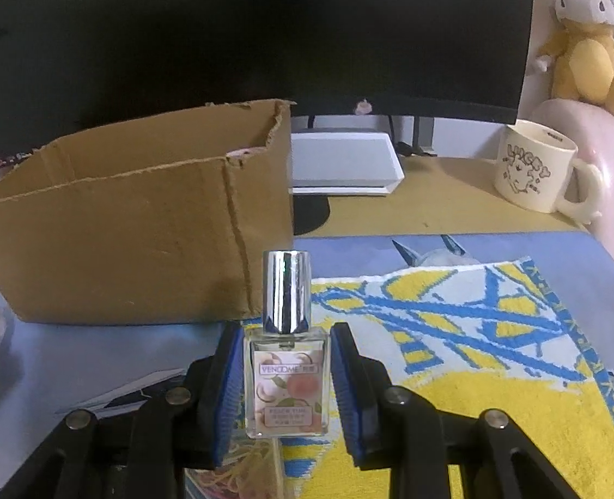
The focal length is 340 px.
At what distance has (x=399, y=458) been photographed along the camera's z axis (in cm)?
5.8

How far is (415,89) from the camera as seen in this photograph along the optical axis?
26.5 cm

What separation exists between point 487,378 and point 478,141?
466 millimetres

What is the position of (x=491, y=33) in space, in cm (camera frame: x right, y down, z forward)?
(17.0, -19.2, 22.2)

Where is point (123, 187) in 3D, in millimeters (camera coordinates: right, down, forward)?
(-83, -29, 135)

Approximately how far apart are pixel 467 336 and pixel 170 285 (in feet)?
0.597

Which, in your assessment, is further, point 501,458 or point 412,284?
point 412,284

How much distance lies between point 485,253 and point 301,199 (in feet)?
0.594

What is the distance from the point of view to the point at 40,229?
0.466 ft

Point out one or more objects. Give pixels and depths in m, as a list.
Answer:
- perfume bottle [287,375]: 0.113 m

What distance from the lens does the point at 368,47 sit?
239 millimetres

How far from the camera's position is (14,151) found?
0.879ft

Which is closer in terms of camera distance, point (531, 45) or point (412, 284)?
point (412, 284)

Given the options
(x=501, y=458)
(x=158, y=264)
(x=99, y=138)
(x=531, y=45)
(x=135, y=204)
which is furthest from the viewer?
(x=531, y=45)

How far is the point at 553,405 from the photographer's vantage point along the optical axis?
0.142 metres

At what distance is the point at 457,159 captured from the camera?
42.3 centimetres

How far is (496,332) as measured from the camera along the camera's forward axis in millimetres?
191

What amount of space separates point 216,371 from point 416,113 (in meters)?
0.280
